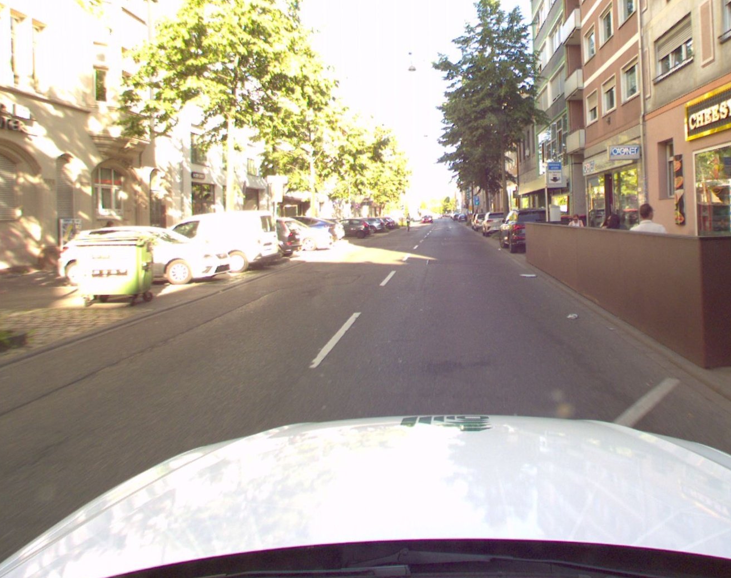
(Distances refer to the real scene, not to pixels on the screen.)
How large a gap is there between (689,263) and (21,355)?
7.77 m

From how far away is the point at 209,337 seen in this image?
7.44 m

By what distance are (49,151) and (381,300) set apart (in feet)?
46.3

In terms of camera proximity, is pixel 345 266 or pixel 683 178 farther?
pixel 345 266

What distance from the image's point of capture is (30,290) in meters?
14.0

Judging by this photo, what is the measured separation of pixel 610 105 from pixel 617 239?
19.3 metres

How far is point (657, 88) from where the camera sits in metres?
15.1

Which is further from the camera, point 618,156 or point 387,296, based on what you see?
point 618,156

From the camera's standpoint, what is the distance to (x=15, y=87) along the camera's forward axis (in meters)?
16.9

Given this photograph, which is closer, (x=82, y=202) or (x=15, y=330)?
(x=15, y=330)

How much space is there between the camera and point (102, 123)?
20.0 meters

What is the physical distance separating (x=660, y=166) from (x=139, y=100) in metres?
16.6

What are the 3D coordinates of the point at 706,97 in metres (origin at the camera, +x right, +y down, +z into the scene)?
(8.51, -4.64, 11.91)

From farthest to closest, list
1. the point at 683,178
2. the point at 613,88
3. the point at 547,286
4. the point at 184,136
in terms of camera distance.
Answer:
1. the point at 184,136
2. the point at 613,88
3. the point at 683,178
4. the point at 547,286

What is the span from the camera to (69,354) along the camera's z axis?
287 inches

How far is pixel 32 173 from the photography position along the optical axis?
17.8 meters

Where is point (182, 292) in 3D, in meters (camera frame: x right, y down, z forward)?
(-3.89, 0.01, 12.54)

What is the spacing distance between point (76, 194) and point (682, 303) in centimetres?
1961

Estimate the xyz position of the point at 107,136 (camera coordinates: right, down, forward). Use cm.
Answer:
(-910, -549, 2016)

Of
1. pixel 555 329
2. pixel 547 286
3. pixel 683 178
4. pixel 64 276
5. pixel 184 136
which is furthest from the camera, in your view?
pixel 184 136

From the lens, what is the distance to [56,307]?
36.5 feet

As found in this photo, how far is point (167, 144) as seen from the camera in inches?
984

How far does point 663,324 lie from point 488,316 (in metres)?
2.50
